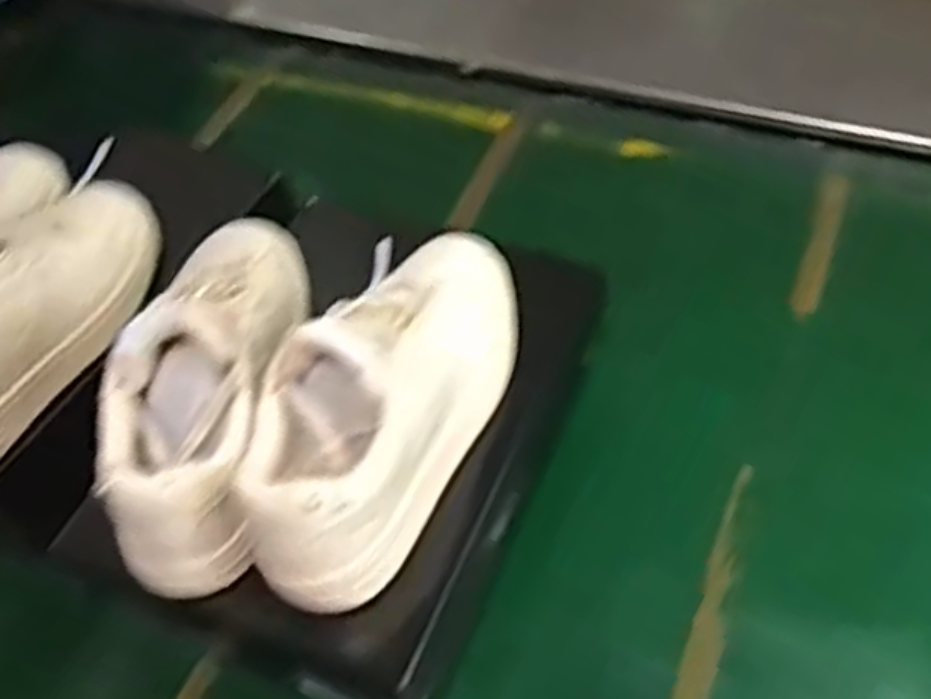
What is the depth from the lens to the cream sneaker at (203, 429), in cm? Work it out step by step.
Edge pixels: (237, 218), (150, 593)
True span across the view ≈ 22.9 cm
Span in pixels = √((237 − 150)² + (593 − 218)²) = 385 px
Focal length ≈ 1010 px
Distance from the camera = focal length × true span ÷ span in pixels = 1010 × 22.9 ÷ 385 = 60.1 cm
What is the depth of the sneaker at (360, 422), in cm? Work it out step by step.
Edge pixels: (476, 234), (267, 585)
True span across the view ≈ 23.5 cm
Span in pixels = √((476 − 267)² + (585 − 234)²) = 409 px
Distance from the camera = focal length × true span ÷ span in pixels = 1010 × 23.5 ÷ 409 = 58.0 cm
